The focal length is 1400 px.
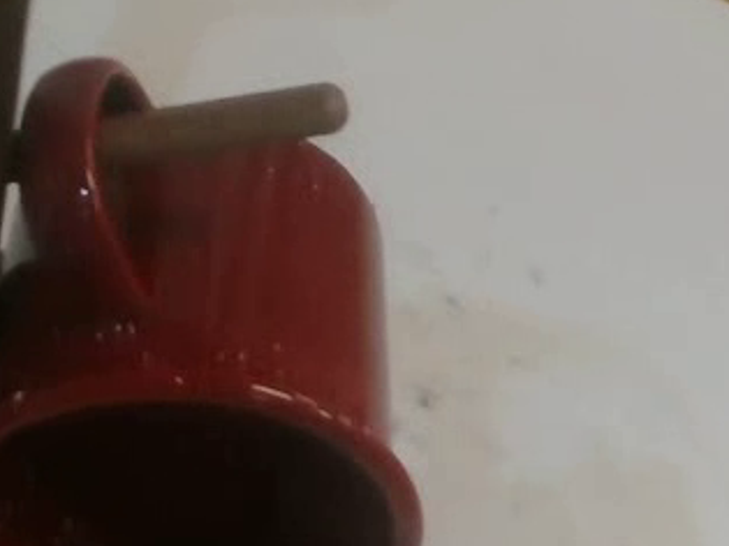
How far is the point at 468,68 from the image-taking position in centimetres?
55.5

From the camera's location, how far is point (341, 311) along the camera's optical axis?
0.288 m

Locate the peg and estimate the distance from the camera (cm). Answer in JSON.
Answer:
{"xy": [232, 121], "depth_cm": 25.7}

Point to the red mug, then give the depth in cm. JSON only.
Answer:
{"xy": [197, 375], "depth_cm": 25.4}

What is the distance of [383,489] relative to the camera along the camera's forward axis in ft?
0.891

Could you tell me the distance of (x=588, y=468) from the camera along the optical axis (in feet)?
1.458

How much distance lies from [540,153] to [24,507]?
0.280 m

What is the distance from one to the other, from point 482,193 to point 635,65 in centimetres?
12.1

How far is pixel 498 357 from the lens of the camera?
0.463 meters

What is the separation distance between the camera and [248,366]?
0.259 m

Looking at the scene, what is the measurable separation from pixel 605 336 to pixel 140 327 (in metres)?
0.258

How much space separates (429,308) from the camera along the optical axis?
467mm

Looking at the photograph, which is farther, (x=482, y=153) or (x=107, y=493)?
(x=482, y=153)

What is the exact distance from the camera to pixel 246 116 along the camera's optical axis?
0.256m

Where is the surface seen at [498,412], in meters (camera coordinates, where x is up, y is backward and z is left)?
(-0.045, -0.448, -0.043)

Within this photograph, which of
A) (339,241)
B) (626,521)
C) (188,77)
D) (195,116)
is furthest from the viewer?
(188,77)

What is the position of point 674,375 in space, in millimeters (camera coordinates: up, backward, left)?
(-36, -483, -108)

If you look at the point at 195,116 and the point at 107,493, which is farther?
the point at 107,493

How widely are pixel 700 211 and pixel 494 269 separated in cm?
10.4
